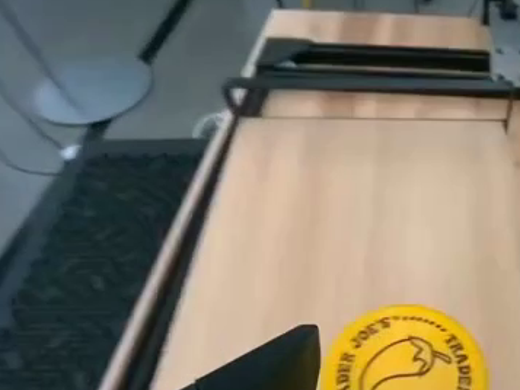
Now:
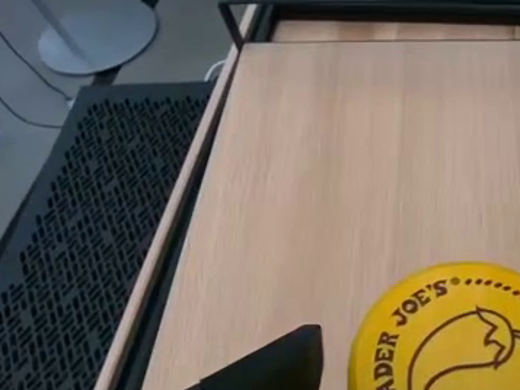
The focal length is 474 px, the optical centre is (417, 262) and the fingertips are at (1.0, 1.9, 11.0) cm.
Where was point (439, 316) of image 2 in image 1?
[383, 342]
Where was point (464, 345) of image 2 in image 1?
[399, 361]
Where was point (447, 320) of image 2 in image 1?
[389, 345]
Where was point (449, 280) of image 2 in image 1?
[391, 317]
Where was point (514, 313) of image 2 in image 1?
[436, 340]
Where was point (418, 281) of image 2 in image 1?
[371, 317]
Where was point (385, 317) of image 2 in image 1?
[346, 343]
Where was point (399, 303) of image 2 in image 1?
[356, 332]
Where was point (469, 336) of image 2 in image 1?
[403, 355]
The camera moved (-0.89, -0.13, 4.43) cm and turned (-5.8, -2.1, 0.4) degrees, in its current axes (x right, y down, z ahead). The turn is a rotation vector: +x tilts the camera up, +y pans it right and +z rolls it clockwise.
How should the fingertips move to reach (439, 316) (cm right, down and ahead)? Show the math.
In image 1: (383, 342)
Lens distortion: small
Corrected for the turn = (383, 342) rotated by (5.8, 2.1, -0.4) degrees = (401, 293)
Shift in x = 401 - 439 = -38 px
Pixels from centre = 401 - 417 = -16 px
Depth = (focal length * move right - pixels from centre * move ahead) / shift = (474 * (-0.89) - (-16) * 4.43) / (-38) = (-421.86 - (-70.88)) / (-38) = -350.98 / (-38) = 9.2 cm
Right of the camera = (x - centre x) * depth / focal length = (439 - 417) * 9.2 / 474 = 0.4 cm
Down from the camera = (y - centre y) * depth / focal length = (316 - 262) * 9.2 / 474 = 1.0 cm
From the fingertips = (right, down, depth) - fingertips = (0.4, 1.0, 9.2) - (1.0, 1.9, 11.0) = (-0.6, -0.9, -1.8) cm
Between the fingers? maybe
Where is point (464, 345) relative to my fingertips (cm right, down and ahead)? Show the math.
In image 1: (399, 361)
Lens distortion: small
Corrected for the turn = (399, 361) rotated by (5.8, 2.1, -0.4) degrees = (417, 312)
Shift in x = 417 - 464 = -47 px
Pixels from centre = 417 - 417 = 0 px
Depth = (focal length * move right - pixels from centre * move ahead) / shift = (474 * (-0.89) - 0 * 4.43) / (-47) = (-421.86 - 0) / (-47) = -421.86 / (-47) = 9.0 cm
Right of the camera = (x - centre x) * depth / focal length = (464 - 417) * 9.0 / 474 = 0.9 cm
Down from the camera = (y - centre y) * depth / focal length = (345 - 262) * 9.0 / 474 = 1.6 cm
From the fingertips = (right, down, depth) - fingertips = (0.9, 1.6, 9.0) - (1.0, 1.9, 11.0) = (-0.1, -0.3, -2.0) cm
Between the fingers? yes
